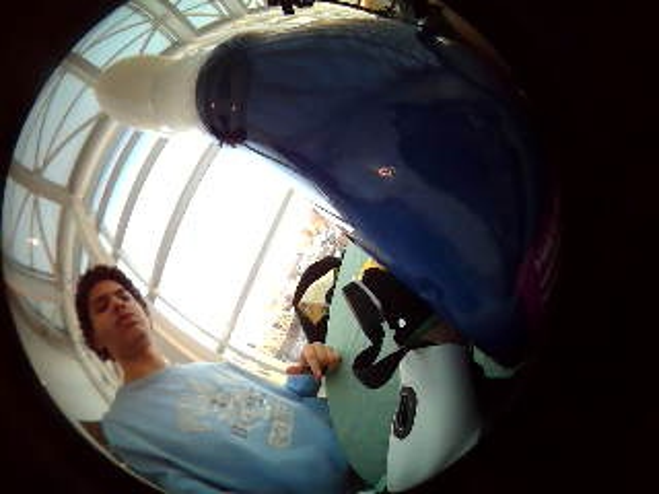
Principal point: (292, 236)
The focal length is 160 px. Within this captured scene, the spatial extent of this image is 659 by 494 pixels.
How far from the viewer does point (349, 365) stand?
10.53 inches

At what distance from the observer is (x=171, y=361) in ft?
3.14

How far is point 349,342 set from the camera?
12.54 inches

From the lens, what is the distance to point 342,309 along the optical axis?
450 millimetres

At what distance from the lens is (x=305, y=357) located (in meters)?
0.31

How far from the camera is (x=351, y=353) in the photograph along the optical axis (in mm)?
286

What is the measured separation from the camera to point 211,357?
45.90 inches

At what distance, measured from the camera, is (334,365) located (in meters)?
0.30

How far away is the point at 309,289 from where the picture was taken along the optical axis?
85.6 cm
